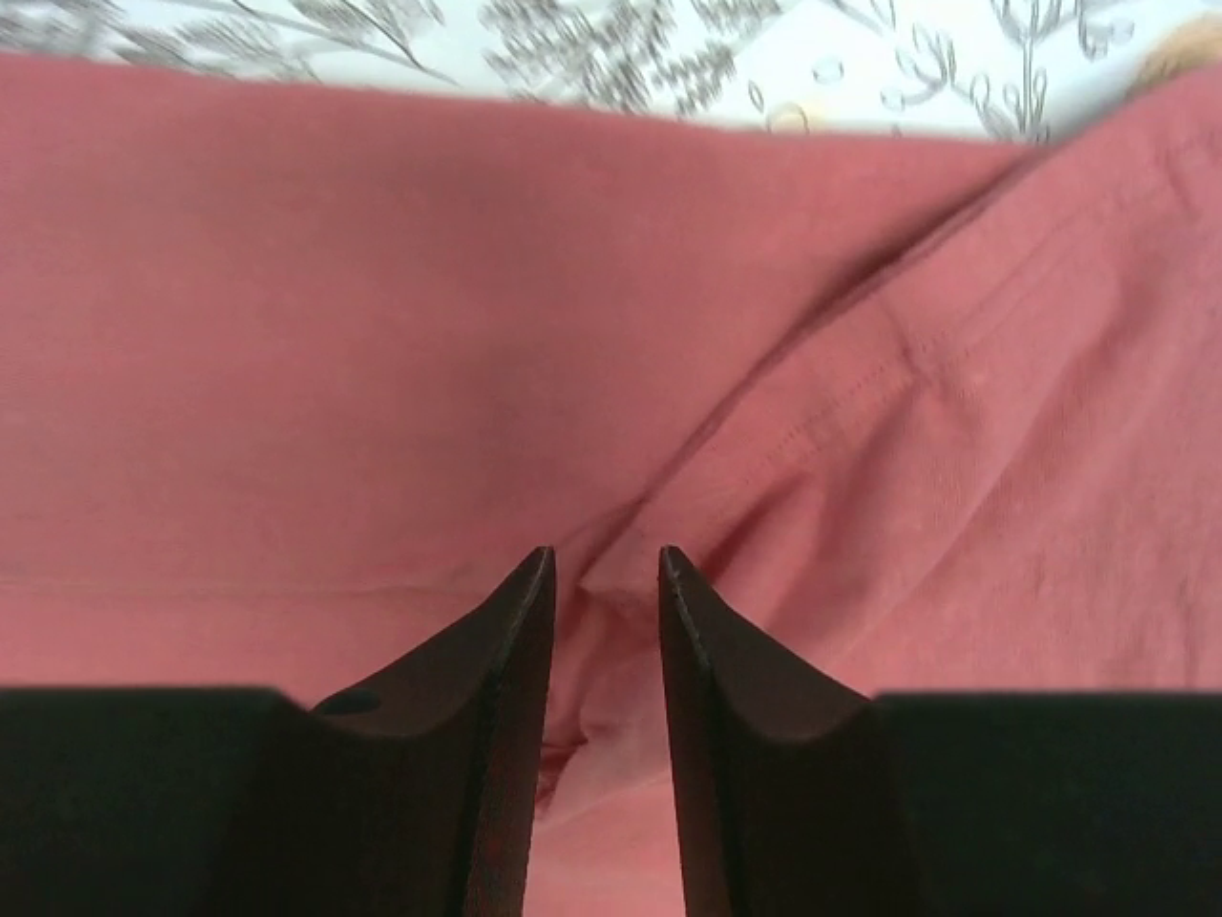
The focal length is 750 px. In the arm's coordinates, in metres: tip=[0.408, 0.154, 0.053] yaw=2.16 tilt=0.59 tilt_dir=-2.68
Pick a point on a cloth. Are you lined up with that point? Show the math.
Cloth: at (346, 348)
Spot straight below the gripper: (595, 512)
Error right in the image ≈ -0.054 m
Error up in the image ≈ 0.040 m
Image right, in the arm's axes = (cos(yaw), sin(yaw)) = (cos(2.16), sin(2.16)) = (-0.556, 0.831)
Image up, in the arm's axes = (-sin(yaw), cos(yaw)) = (-0.831, -0.556)
Move = error right × image right + error up × image up = -0.054 × (-0.556, 0.831) + 0.040 × (-0.831, -0.556) = (-0.003, -0.067) m
New position = tip + move = (0.408, 0.154) + (-0.003, -0.067) = (0.405, 0.087) m
Distance to move = √((-0.003)² + (-0.067)²) = 0.067 m
Lined up (within 0.02 m)? 0.067 ≥ 0.02, so no
